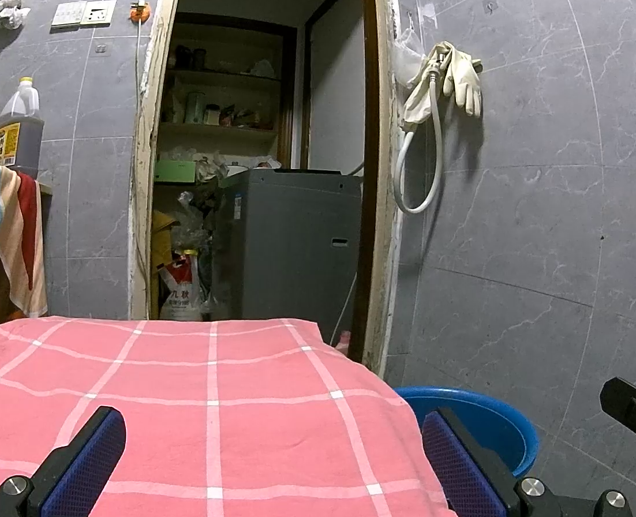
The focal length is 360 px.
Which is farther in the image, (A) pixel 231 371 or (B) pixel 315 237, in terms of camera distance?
(B) pixel 315 237

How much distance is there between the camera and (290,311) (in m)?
1.357

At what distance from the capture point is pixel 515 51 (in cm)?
72.2

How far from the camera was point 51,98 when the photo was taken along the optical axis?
63.1cm

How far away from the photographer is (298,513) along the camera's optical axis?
162 millimetres

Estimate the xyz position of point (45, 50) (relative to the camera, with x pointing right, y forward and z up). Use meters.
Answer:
(-0.664, 0.598, 0.587)

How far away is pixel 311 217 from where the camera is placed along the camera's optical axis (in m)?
1.371

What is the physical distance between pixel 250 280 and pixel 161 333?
83.0 cm

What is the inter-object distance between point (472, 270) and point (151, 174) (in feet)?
2.881

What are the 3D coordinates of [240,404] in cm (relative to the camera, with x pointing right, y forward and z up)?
(-6.1, 26.5, -11.7)

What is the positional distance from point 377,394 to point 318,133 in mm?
1832

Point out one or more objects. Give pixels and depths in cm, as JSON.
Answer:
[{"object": "large oil jug", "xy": [18, 127], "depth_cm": 48.4}, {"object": "open doorway", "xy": [262, 149], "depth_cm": 219.8}, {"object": "pink checked cloth", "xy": [210, 438], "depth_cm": 21.1}, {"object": "hose", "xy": [438, 161], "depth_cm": 97.8}, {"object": "grey washing machine", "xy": [291, 242], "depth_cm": 133.8}]

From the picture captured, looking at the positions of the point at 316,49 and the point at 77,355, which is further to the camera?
the point at 316,49

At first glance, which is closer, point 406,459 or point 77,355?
point 406,459

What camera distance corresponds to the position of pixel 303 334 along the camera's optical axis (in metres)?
0.456

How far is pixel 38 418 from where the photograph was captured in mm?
178

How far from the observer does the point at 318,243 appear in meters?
1.396
